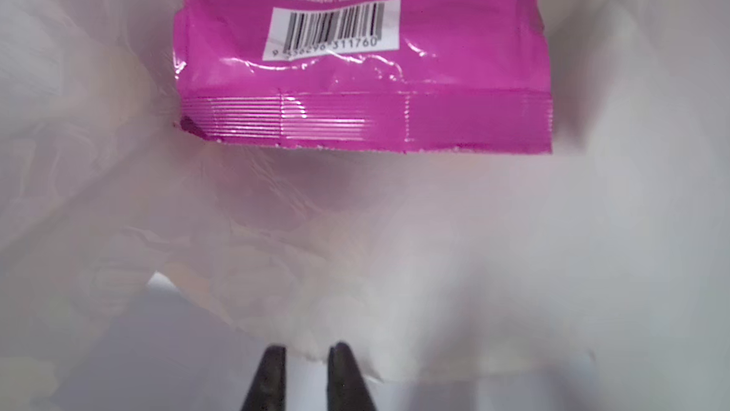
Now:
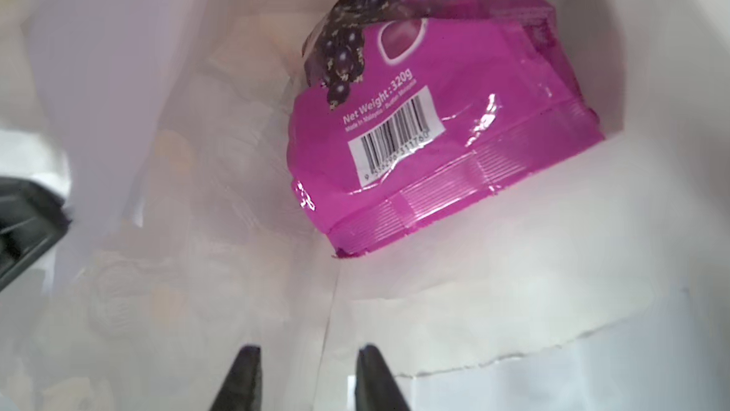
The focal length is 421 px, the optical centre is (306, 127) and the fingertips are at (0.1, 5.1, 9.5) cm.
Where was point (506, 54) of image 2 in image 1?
[509, 9]
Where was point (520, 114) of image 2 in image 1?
[488, 78]
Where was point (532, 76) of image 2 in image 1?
[523, 46]
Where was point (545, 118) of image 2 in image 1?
[510, 98]
